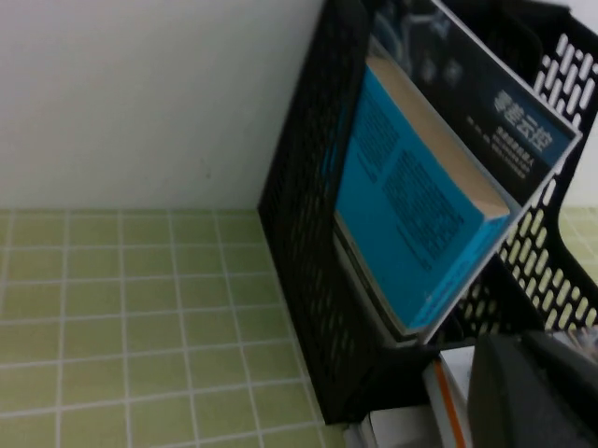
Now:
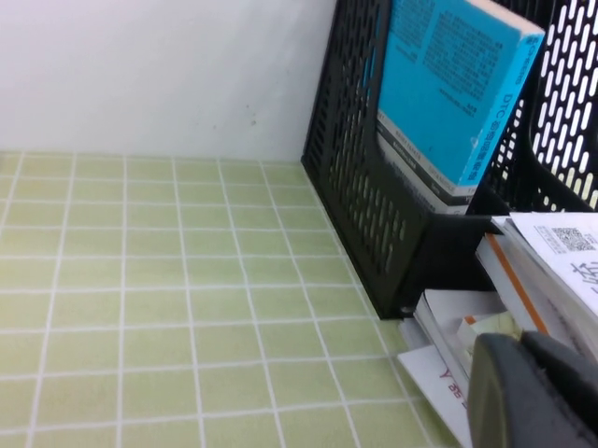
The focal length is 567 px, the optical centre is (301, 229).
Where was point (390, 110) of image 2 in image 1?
[346, 216]
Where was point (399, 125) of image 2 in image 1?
[355, 236]
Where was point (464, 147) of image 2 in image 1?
[417, 298]
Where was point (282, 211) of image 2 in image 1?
[233, 281]
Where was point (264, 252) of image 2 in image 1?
[212, 341]
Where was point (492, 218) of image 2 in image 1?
[440, 353]
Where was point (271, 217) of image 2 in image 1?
[221, 290]
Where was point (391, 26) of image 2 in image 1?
[352, 130]
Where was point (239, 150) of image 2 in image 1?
[191, 200]
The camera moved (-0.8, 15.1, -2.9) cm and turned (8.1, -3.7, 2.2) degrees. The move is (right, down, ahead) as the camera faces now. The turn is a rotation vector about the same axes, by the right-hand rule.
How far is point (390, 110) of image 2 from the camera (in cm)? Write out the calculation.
Same point in image 1: (346, 216)
Lens distortion: small
Corrected for the turn = (346, 216) rotated by (-8.1, 3.7, -2.2) degrees = (385, 294)
Disparity in y = 294 − 110 = 184 px
Pixels from centre = 294 − 229 = 65 px
Depth = (focal length × move down − pixels from centre × move ahead) / disparity = (567 × 15.1 − 65 × (-2.9)) / 184 = (8561.7 − (-188.5)) / 184 = 8750.2 / 184 = 47.6 cm
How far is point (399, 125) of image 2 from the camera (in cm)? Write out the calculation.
Same point in image 1: (355, 236)
Lens distortion: small
Corrected for the turn = (355, 236) rotated by (-8.1, 3.7, -2.2) degrees = (395, 314)
Disparity in y = 314 − 125 = 189 px
Pixels from centre = 314 − 229 = 85 px
Depth = (focal length × move down − pixels from centre × move ahead) / disparity = (567 × 15.1 − 85 × (-2.9)) / 189 = (8561.7 − (-246.5)) / 189 = 8808.2 / 189 = 46.6 cm
